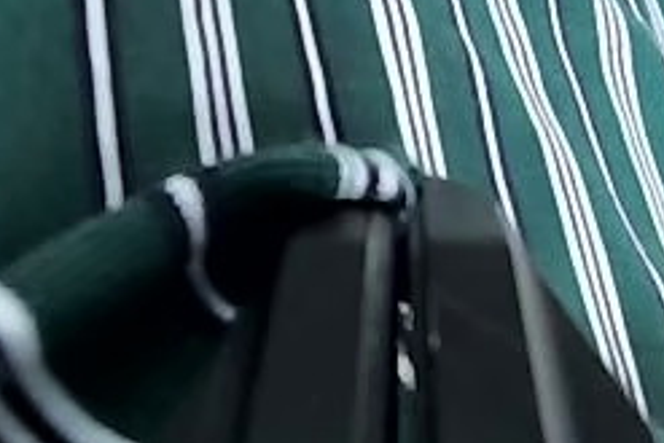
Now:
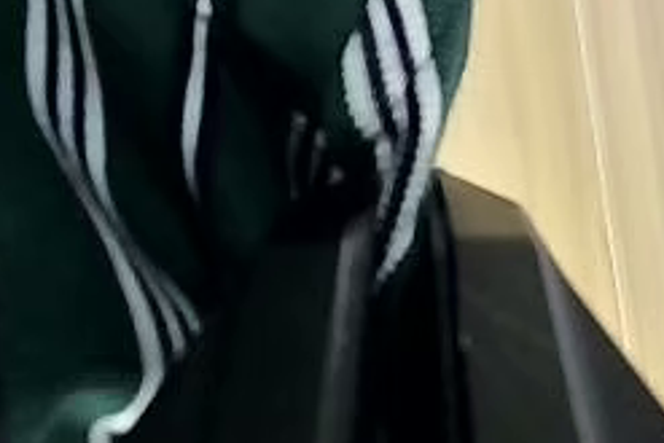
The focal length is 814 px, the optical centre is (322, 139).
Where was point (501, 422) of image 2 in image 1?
on the gripper
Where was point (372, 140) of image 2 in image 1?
moved
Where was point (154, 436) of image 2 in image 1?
on the gripper
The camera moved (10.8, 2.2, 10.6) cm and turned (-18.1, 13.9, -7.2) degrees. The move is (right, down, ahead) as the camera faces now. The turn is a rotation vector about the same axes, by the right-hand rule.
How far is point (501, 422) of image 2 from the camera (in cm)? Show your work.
Match in image 1: it moves with the camera, so can't triangulate
Depth by eye ≈ 6.0 cm
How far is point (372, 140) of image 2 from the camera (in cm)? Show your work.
Match in image 1: it moved, so can't triangulate
Depth by eye ≈ 8.1 cm
